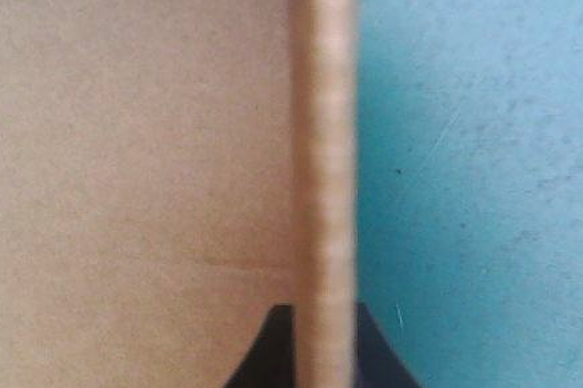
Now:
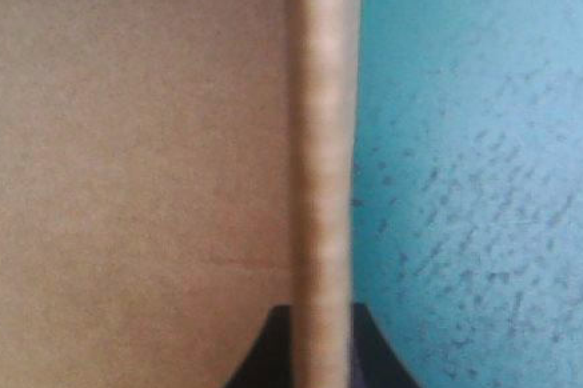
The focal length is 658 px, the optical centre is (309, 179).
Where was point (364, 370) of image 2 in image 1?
on the gripper
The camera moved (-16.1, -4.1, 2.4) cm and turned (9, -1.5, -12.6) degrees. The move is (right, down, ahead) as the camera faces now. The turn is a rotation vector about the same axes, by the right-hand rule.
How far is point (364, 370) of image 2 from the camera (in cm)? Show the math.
Match in image 1: it moves with the camera, so can't triangulate
Estimated depth ≈ 9.4 cm
